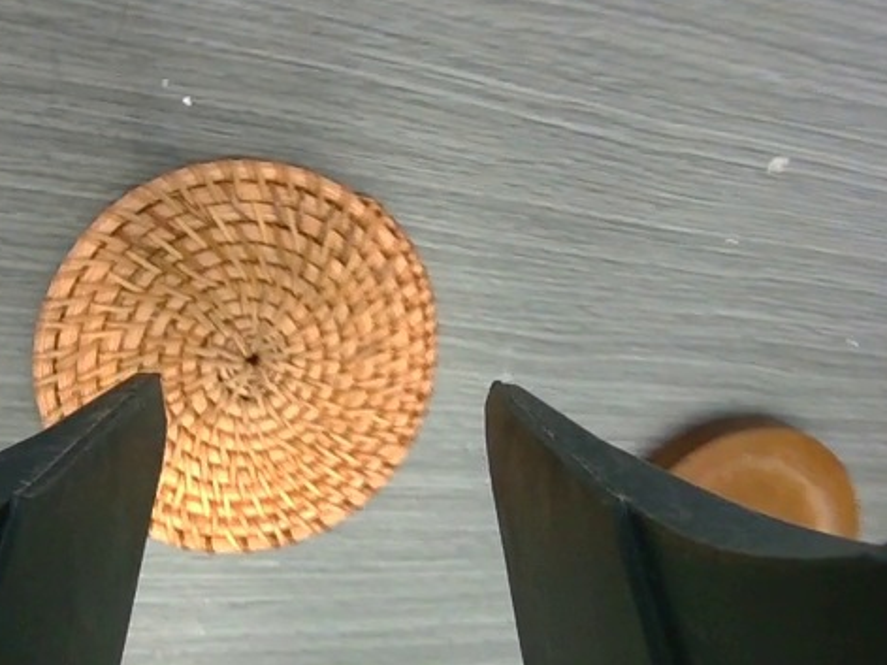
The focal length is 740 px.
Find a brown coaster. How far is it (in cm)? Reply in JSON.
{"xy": [778, 473], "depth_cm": 24.8}
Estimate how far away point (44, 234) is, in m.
0.18
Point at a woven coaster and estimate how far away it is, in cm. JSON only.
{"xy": [255, 285], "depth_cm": 19.0}
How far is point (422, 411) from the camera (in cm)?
21.2
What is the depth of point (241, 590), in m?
0.21
